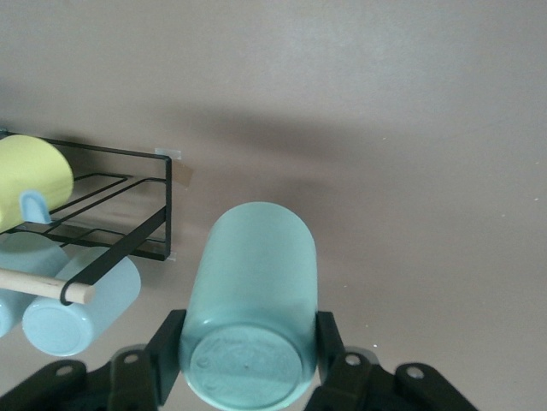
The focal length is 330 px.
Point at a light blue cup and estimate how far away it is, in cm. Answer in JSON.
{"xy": [248, 351], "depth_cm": 12.7}
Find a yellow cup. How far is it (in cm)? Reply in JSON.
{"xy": [37, 177], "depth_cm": 28.0}
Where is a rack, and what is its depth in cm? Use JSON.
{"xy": [120, 241], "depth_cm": 29.9}
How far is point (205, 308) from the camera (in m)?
0.132
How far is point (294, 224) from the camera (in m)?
0.193
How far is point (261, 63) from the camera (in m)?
0.333
